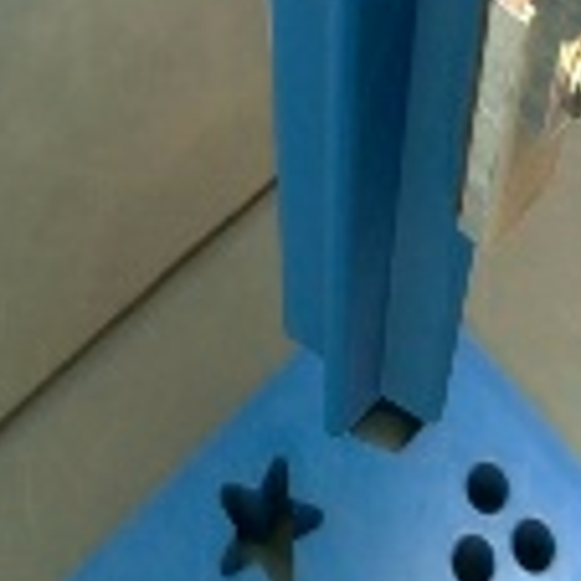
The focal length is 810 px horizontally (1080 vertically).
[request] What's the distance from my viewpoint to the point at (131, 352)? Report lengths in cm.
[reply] ~45.4 centimetres
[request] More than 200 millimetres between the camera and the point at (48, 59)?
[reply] Yes
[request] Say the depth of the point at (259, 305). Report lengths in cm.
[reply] ~46.0 centimetres
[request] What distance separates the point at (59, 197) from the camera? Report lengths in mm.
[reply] ~432 millimetres
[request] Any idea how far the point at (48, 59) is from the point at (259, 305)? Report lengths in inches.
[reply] ~5.9 inches
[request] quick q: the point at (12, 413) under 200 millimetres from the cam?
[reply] No
